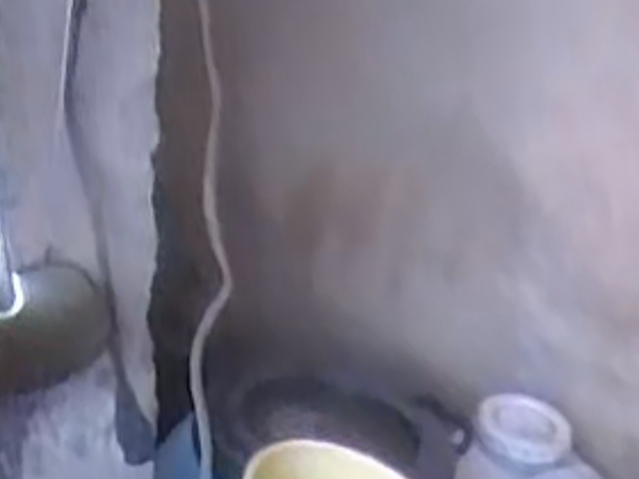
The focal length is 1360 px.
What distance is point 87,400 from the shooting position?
0.991 meters

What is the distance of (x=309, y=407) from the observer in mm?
1560

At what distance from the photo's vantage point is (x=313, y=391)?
1562 mm

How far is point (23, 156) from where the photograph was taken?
0.892m

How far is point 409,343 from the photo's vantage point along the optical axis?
200.2 cm

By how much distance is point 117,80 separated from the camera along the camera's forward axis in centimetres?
94.2

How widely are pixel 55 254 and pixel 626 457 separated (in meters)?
1.135

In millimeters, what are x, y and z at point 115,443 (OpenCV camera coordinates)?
(-155, 155, 1022)

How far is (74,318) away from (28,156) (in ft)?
0.372

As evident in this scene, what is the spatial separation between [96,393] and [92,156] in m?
0.179

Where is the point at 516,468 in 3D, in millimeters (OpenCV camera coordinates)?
(230, 270, 1648)

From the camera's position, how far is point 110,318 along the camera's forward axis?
95.7cm

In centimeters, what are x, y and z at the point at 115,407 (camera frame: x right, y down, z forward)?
(-15.2, 12.5, 100.1)

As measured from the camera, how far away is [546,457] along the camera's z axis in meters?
1.680

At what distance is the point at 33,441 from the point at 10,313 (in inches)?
7.03

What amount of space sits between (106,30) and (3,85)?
8.9 centimetres

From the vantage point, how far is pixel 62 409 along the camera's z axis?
985 millimetres

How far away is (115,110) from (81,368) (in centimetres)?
18.4
